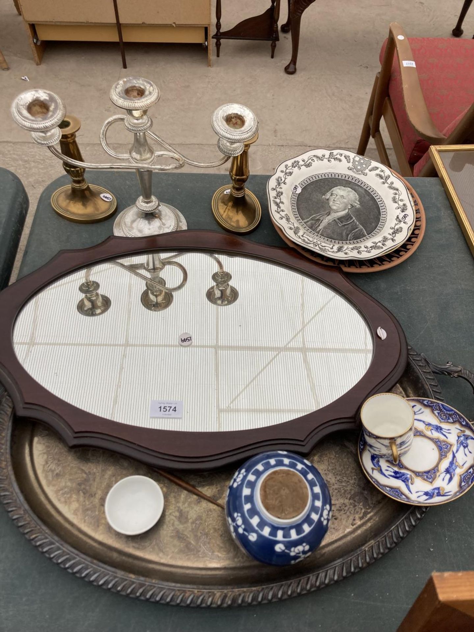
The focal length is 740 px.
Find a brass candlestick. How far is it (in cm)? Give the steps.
Location: (79, 189)
Opposite edges: (64, 118), (89, 222)
Size in pixels = √((89 − 64)² + (222 − 118)²) = 107 px
Physical size ≈ 18.6 cm
Distance = focal length × physical size / size in pixels = 740 × 18.6 / 107 = 128.6 cm
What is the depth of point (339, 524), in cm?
102.0
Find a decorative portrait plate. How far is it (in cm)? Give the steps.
Location: (340, 205)
Opposite edges: (267, 184), (414, 223)
Size in pixels = √((414 − 267)² + (223 − 184)²) = 152 px
Physical size ≈ 26.4 cm
Distance = focal length × physical size / size in pixels = 740 × 26.4 / 152 = 128.5 cm
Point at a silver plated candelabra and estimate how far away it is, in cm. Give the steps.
Location: (140, 153)
Opposite edges: (13, 117), (239, 155)
Size in pixels = √((239 − 13)² + (155 − 117)²) = 229 px
Physical size ≈ 33.4 cm
Distance = focal length × physical size / size in pixels = 740 × 33.4 / 229 = 107.9 cm
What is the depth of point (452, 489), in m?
1.025
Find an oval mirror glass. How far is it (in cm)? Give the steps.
Location: (193, 342)
Opposite edges: (13, 335), (372, 347)
Size in pixels = √((372 − 13)² + (347 − 335)²) = 359 px
Physical size ≈ 54.7 cm
Distance = focal length × physical size / size in pixels = 740 × 54.7 / 359 = 112.8 cm
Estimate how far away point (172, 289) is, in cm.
117.8
